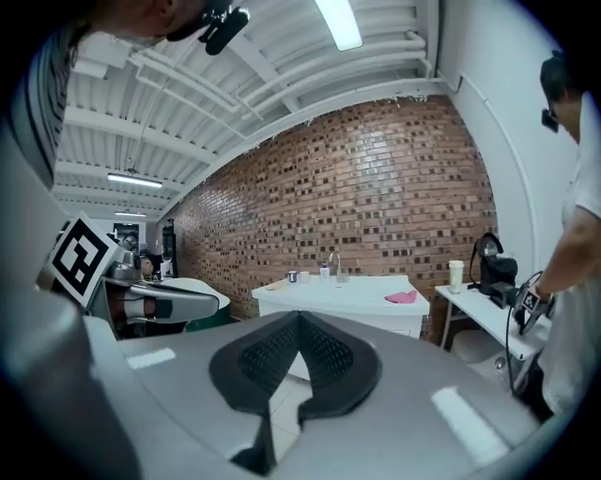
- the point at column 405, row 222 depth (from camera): 36.0 in.
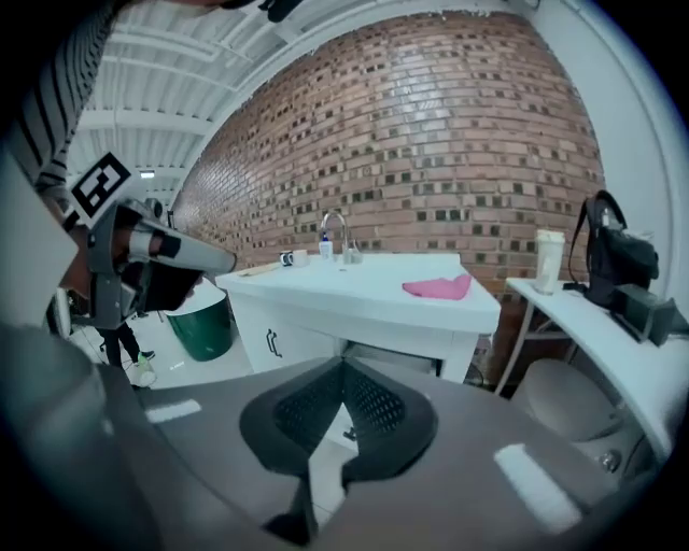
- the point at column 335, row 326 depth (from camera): 15.8 in.
